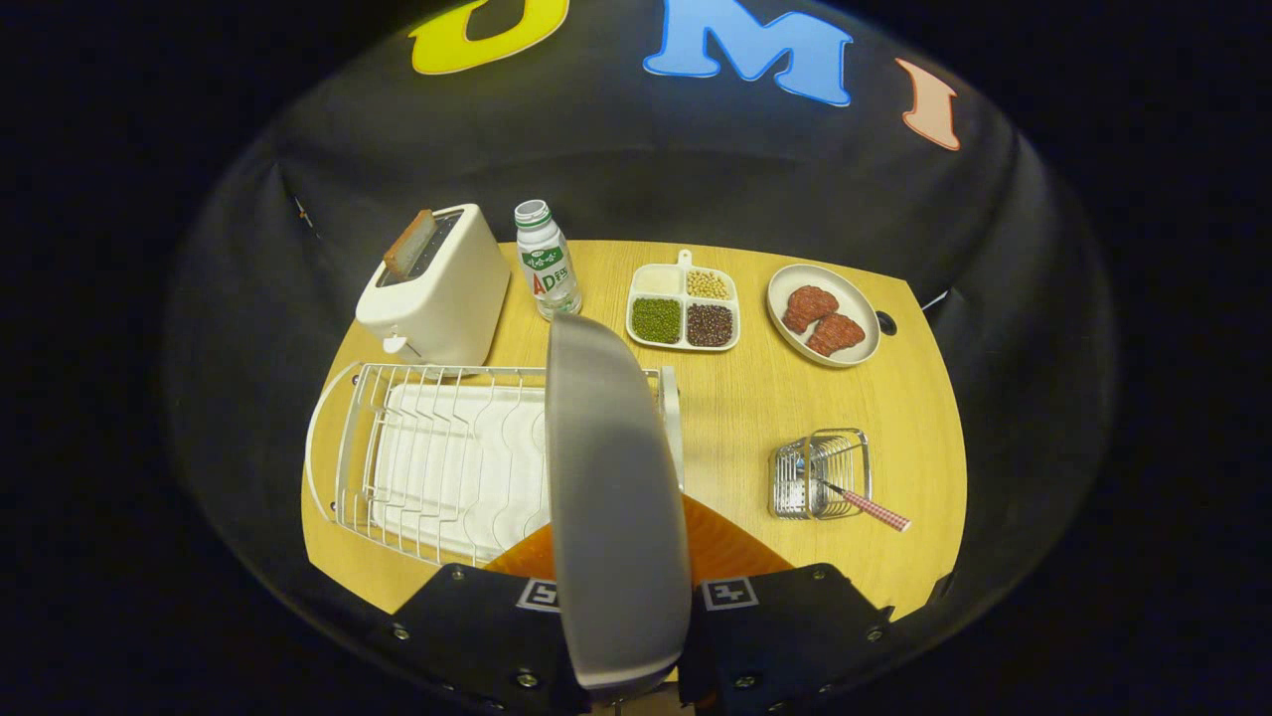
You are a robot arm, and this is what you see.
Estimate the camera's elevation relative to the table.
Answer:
Around 37.9cm.
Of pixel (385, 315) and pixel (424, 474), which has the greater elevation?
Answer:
Pixel (385, 315).
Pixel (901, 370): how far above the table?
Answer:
Around 0.0cm.
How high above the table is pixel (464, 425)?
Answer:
Around 2.2cm.
